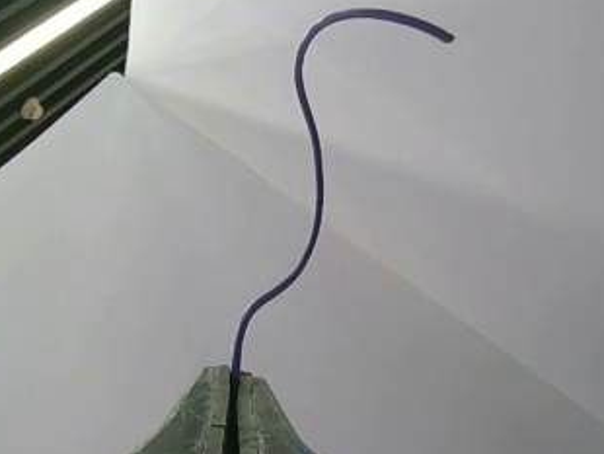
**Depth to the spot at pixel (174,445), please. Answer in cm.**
Close to 9.9 centimeters.

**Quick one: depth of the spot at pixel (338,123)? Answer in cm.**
Its depth is about 85.0 centimeters.

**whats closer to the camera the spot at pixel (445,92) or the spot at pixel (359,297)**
That would be the spot at pixel (445,92).

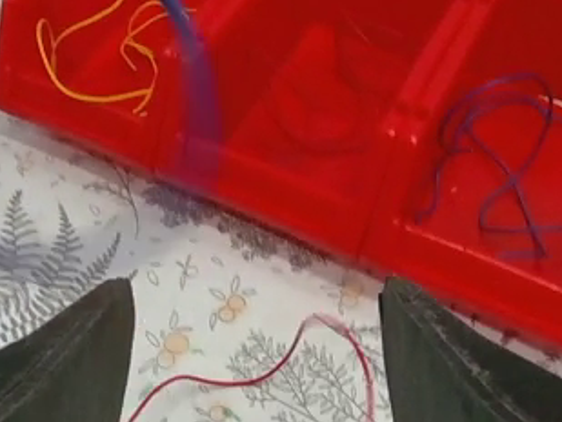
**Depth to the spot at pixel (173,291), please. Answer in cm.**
Close to 37.7 centimeters.

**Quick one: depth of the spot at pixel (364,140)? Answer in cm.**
Its depth is about 42.0 centimeters.

